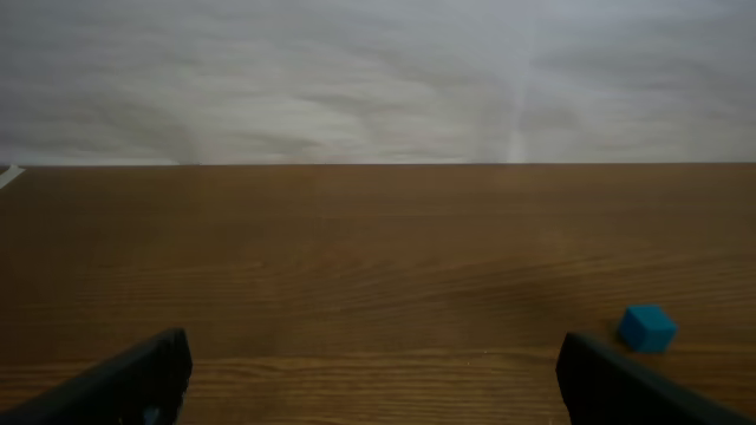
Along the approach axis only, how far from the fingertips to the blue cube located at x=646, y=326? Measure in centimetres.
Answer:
approximately 17.5 centimetres
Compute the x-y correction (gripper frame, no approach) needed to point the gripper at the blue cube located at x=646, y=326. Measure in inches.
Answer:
8.3 inches to the right / 5.6 inches down
